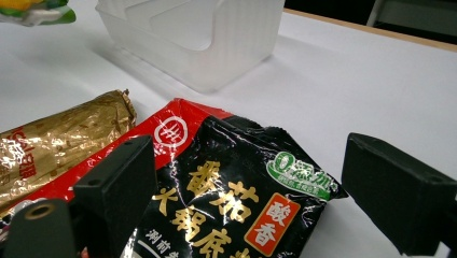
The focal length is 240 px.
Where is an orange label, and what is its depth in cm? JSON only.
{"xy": [264, 234], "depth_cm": 12.2}
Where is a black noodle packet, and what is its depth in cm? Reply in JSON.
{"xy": [245, 192], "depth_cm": 13.7}
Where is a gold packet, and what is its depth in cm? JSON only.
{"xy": [51, 143], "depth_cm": 17.2}
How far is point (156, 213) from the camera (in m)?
0.135
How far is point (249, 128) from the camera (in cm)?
17.9
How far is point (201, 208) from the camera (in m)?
0.137
